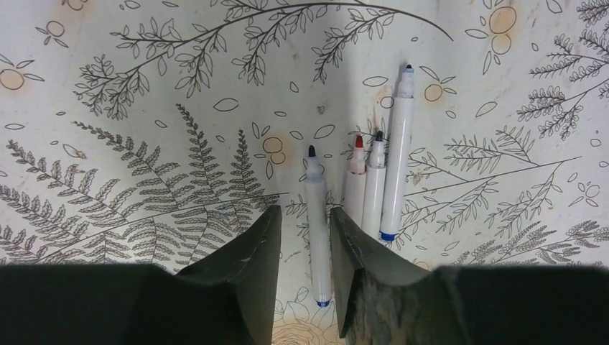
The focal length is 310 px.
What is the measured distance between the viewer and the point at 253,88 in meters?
0.134

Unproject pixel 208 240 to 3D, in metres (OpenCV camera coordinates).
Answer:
(-0.049, 0.032, 0.155)

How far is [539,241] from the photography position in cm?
18.1

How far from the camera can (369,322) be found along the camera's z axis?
0.201 feet

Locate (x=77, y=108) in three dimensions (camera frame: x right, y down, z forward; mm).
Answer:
(-96, -28, 128)

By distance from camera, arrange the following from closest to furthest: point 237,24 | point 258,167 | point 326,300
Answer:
point 237,24 < point 258,167 < point 326,300

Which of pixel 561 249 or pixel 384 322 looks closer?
pixel 384 322

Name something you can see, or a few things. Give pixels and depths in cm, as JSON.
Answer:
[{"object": "uncapped pen", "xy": [316, 215], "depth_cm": 15.5}]

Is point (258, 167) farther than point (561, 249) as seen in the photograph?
No

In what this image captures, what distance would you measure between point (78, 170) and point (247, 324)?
11.5cm

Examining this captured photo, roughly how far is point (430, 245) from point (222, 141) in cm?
12.4

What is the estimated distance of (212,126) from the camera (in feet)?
0.451

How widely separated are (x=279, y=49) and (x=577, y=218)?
0.192 metres

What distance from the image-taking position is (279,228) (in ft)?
0.450

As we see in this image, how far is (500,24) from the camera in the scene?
13.8cm

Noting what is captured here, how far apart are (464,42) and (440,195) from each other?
0.245 ft

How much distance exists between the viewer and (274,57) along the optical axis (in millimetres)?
131

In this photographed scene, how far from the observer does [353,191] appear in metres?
0.150
